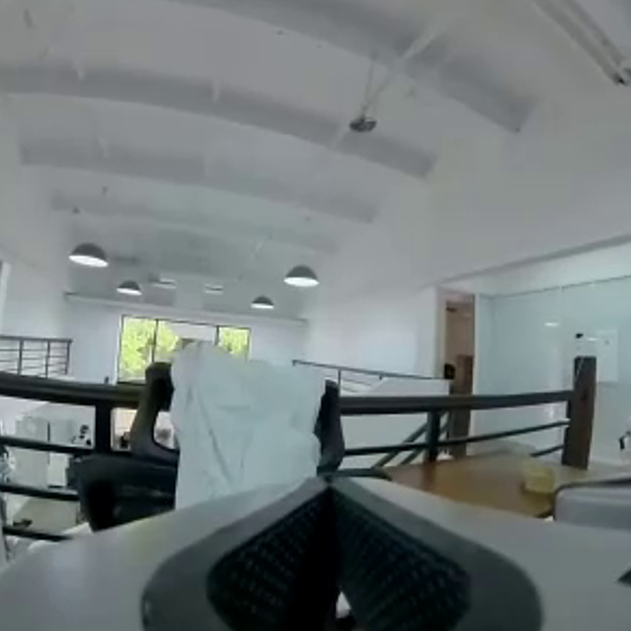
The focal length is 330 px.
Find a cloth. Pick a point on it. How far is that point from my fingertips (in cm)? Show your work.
Where the fingertips would meet: pixel (347, 463), depth ≈ 11.0 cm
Cloth: pixel (243, 415), depth ≈ 35.0 cm
Ahead = object depth − fingertip depth = 35.0 − 11.0 = 24.0 cm
Right of the fingertips ≈ -9.8 cm
Down from the fingertips ≈ 6.1 cm
Distance = √(ahead² + right² + down²) = √(24.0² + (-9.8)² + 6.1²) = 26.6 cm
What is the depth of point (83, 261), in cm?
385.0
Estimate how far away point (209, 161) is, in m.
4.065
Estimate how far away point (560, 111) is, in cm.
237.7
